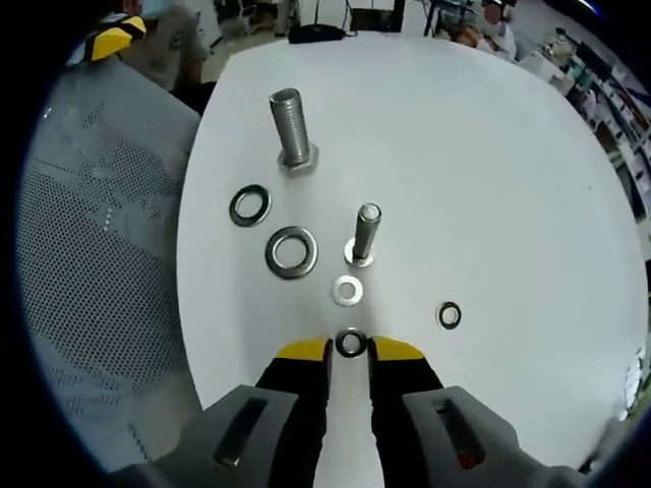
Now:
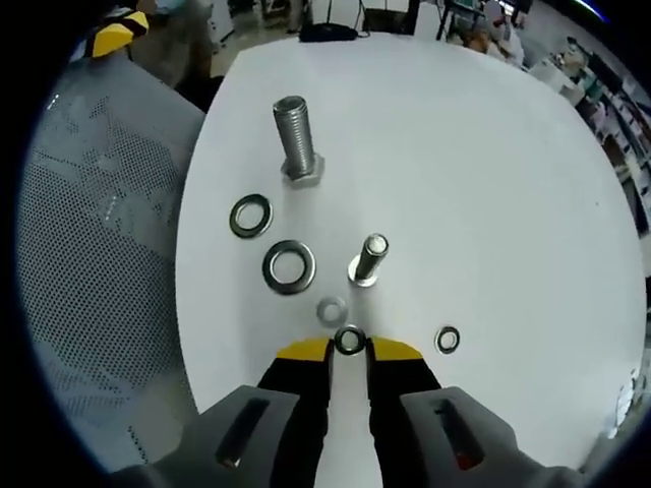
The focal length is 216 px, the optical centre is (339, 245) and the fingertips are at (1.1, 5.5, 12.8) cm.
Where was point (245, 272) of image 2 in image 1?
[247, 260]
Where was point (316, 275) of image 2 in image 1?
[318, 258]
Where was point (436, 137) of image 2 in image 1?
[427, 125]
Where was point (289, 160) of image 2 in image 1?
[285, 149]
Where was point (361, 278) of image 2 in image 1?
[358, 258]
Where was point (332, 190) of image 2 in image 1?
[327, 179]
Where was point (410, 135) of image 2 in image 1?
[401, 124]
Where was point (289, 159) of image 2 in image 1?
[285, 148]
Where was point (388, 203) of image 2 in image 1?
[382, 188]
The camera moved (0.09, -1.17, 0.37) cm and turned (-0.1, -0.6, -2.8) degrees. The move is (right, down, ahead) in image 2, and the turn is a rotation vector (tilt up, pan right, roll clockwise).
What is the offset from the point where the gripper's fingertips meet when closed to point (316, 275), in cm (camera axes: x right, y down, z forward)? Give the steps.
In image 1: (318, 258)
Lens distortion: small
Without the rotation = (318, 258) rotated by (0.1, 0.6, 2.8) degrees = (320, 257)
Parallax in y = 257 − 275 = -18 px
Pixels from centre = 257 − 245 = 12 px
Depth = (focal length × move down − pixels from centre × move ahead) ÷ parallax = (216 × (-1.17) − 12 × 0.37) ÷ (-18) = (-252.72 − 4.44) ÷ (-18) = -257.16 ÷ (-18) = 14.3 cm
Right of the camera = (x − centre x) × depth ÷ focal length = (316 − 339) × 14.3 ÷ 216 = -1.5 cm
Down from the camera = (y − centre y) × depth ÷ focal length = (275 − 245) × 14.3 ÷ 216 = 2.0 cm
From the fingertips = (right, down, depth) − fingertips = (-1.5, 2.0, 14.3) − (1.1, 5.5, 12.8) = (-2.6, -3.5, 1.5) cm
If I closed now, would that point be between the fingertips? no
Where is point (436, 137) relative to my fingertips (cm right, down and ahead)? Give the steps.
In image 1: (427, 125)
Lens distortion: too large to triangulate
Depth by eye ≈ 18.1 cm
Right of the camera ≈ 9.8 cm
Down from the camera ≈ -10.8 cm
From the fingertips = (right, down, depth) − fingertips = (9.8, -10.8, 18.1) − (1.1, 5.5, 12.8) = (8.7, -16.3, 5.3) cm
If I closed now, would that point be between the fingertips? no
